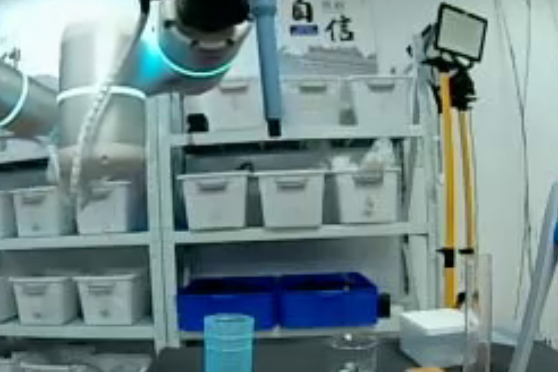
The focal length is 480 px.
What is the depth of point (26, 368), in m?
2.132
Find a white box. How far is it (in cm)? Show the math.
Position in the image: (291, 191)
Edge pixels: (261, 198), (320, 198)
Apparent size = 320 - 261 = 59 px
Physical size ≈ 24.0 cm
Depth = focal length · physical size / apparent size = 480 · 24.0 / 59 = 195.3 cm
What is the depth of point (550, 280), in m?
0.456
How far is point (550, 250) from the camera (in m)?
0.454
